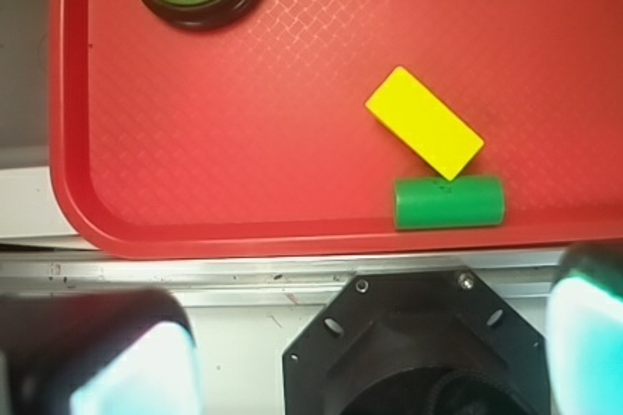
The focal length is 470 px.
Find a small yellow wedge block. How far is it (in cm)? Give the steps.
Position in the image: (405, 107)
Edge pixels: (381, 84), (467, 161)
Size in pixels = √((467 − 381)² + (161 − 84)²) = 115 px
Actual size ≈ 6.4 cm
Depth = focal length × actual size / size in pixels = 470 × 6.4 / 115 = 26.2 cm
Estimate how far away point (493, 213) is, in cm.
26.3
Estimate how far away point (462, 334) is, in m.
0.246
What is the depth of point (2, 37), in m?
0.286
